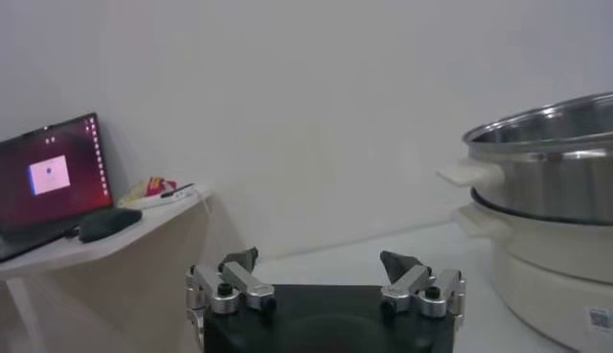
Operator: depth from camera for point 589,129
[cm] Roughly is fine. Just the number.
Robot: 43
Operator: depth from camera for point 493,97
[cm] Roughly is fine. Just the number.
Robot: 62
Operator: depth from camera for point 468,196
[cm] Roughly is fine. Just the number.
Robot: 67
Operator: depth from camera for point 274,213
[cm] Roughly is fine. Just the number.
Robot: 74
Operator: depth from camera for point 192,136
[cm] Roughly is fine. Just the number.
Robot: 73
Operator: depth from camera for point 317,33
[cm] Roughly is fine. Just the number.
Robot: 64
